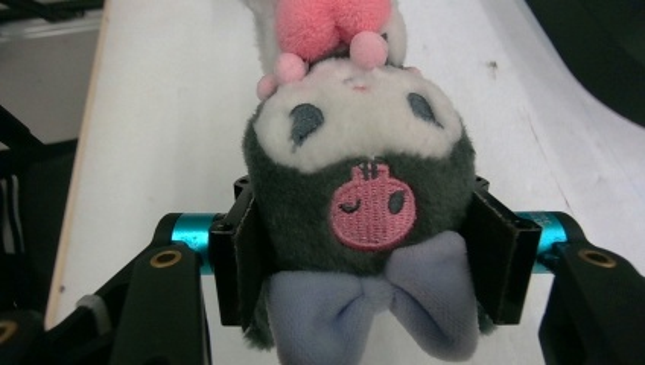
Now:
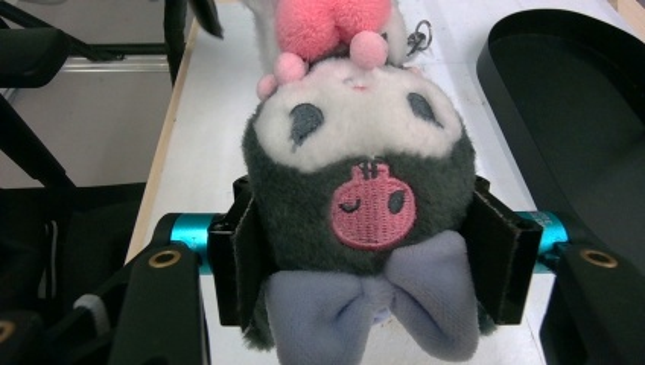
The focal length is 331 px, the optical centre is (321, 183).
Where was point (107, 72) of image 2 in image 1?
[70, 32]
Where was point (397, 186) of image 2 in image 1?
moved
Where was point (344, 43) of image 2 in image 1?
moved
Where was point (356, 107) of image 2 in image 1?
moved
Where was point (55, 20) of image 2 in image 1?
out of view
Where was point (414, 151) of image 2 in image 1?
moved
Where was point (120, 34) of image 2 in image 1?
out of view
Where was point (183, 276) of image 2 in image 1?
on the gripper
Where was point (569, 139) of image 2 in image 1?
out of view
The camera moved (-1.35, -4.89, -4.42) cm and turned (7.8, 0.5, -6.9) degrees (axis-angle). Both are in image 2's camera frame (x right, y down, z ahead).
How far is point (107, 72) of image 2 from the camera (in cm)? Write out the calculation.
Match in image 1: (70, 32)
Lens distortion: small
Corrected for the turn = (70, 32) rotated by (-7.8, -0.5, 6.9) degrees = (96, 56)
Disparity in y = 56 − 72 = -16 px
Pixels from centre = 56 − 183 = -127 px
Depth = (focal length × move down − pixels from centre × move ahead) ÷ disparity = (331 × (-4.89) − (-127) × (-4.42)) ÷ (-16) = (-1618.59 − 561.34) ÷ (-16) = -2179.93 ÷ (-16) = 136.2 cm
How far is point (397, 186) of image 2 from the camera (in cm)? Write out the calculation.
Match in image 1: it moved, so can't triangulate
Depth by eye ≈ 6.1 cm
